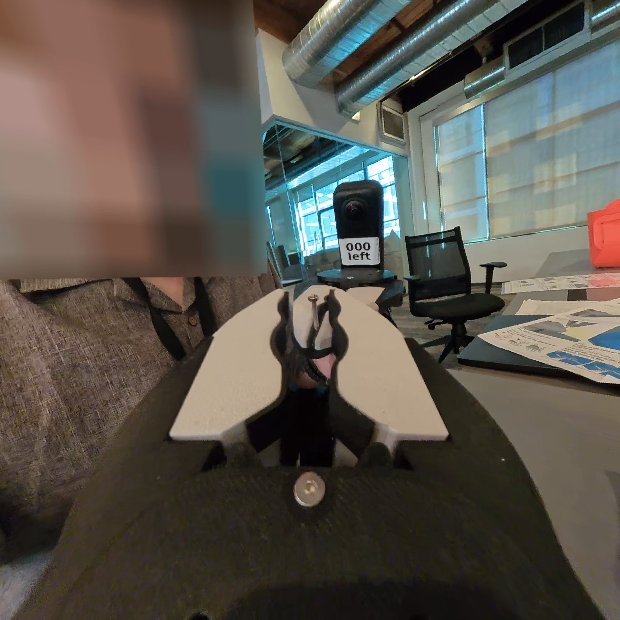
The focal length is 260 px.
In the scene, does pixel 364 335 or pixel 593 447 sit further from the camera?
pixel 593 447

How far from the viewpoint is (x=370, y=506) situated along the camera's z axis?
0.048 meters

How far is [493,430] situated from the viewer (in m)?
0.065

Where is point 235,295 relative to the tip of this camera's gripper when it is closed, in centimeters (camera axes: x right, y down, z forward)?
(-10.4, -1.1, 21.8)

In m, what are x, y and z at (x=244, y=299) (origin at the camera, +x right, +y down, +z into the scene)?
(-0.093, -0.015, 0.372)

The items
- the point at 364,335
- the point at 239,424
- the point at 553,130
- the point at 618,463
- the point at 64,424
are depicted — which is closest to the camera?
the point at 239,424

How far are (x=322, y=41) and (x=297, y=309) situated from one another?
3215 millimetres

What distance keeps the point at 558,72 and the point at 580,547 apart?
5.417 metres

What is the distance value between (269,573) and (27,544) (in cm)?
35.6

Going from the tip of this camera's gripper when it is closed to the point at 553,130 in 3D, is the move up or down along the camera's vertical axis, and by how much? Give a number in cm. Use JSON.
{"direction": "up", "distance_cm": 240.7}

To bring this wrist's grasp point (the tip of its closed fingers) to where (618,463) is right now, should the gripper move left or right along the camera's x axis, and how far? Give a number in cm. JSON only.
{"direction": "right", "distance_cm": 31.2}

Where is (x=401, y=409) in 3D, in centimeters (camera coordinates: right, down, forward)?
(2.4, 2.7, 7.0)

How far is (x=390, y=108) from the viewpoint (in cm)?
405.6

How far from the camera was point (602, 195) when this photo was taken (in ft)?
10.880

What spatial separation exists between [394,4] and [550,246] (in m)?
3.519

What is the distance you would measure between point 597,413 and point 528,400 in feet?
0.221

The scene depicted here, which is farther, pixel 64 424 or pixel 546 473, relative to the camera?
pixel 546 473

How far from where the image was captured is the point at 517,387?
1.349ft

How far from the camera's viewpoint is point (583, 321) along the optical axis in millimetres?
583

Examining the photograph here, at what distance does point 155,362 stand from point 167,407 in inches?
9.88

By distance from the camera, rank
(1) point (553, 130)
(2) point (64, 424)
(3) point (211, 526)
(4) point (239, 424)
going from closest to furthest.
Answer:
(3) point (211, 526), (4) point (239, 424), (2) point (64, 424), (1) point (553, 130)

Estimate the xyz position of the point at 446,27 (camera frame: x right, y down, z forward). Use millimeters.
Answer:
(1225, -2530, 2330)

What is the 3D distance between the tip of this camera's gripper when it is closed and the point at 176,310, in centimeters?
22.4

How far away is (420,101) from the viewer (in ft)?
13.428

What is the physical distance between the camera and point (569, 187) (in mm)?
3506

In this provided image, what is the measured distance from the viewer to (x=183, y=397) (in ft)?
0.235
